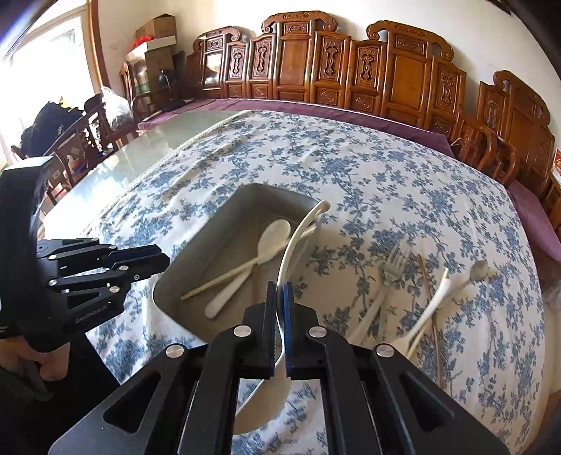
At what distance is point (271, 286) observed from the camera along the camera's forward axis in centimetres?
11.7

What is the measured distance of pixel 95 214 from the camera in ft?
1.231

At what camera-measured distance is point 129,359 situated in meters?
0.184

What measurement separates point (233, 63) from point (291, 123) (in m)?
1.212

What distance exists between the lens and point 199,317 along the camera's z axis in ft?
0.738

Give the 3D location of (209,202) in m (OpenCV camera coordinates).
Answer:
(-0.121, -0.059, 0.360)

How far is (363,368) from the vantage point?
64mm

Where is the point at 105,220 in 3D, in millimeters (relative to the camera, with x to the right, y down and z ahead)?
(-375, -34, 354)

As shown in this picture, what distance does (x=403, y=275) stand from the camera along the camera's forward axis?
24.9 centimetres

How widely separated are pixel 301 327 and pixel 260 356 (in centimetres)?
2.2

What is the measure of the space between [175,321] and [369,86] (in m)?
1.352

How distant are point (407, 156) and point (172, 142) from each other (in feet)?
2.245

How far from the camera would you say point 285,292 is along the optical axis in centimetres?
11.1

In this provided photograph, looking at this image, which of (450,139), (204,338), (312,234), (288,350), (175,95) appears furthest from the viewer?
(175,95)

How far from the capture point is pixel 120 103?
1.209m

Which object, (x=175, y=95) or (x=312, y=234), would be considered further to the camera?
(x=175, y=95)

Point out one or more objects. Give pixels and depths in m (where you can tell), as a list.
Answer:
- metal tray (210, 231): 0.260 m
- fork (389, 276): 0.249 m
- metal spoon (479, 271)
- white rice paddle (269, 402)
- white spoon (270, 241): 0.277 m

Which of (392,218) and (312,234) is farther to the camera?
(392,218)
